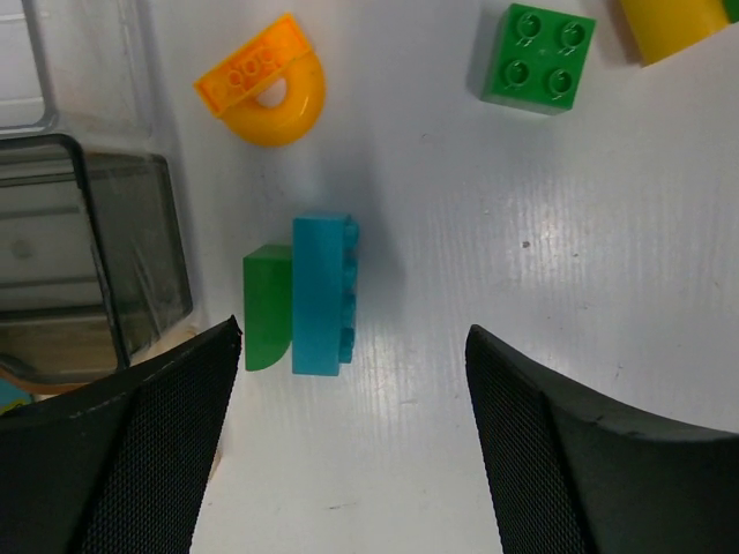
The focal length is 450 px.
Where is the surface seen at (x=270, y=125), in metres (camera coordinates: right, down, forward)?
(-0.040, -0.064, 0.186)

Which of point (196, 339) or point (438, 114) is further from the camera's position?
point (438, 114)

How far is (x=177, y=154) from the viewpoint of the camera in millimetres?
196

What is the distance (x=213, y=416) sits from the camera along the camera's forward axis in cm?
12.7

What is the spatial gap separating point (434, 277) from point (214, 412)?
0.11m

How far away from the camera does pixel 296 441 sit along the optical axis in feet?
0.75

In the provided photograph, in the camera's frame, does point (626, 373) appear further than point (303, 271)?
Yes

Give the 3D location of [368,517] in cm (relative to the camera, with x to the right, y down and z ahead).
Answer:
(0.1, 12.6, 23.7)

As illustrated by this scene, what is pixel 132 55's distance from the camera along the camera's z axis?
185mm

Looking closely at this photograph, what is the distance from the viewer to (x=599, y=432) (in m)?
0.07

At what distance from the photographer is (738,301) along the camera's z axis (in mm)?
200

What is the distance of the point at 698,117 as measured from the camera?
7.18 inches

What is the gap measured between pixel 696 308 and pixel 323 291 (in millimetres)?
168

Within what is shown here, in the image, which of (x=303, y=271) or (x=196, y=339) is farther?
(x=303, y=271)

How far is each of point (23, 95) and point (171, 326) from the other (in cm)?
11.9

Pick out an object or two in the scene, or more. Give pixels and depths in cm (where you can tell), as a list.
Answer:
- orange half-round (263, 94): 18.5 cm
- clear box (81, 59)
- smoky grey box (98, 237): 14.1 cm
- teal brick (321, 294): 17.4 cm

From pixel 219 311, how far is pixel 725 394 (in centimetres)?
24.2

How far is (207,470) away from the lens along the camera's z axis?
124 mm
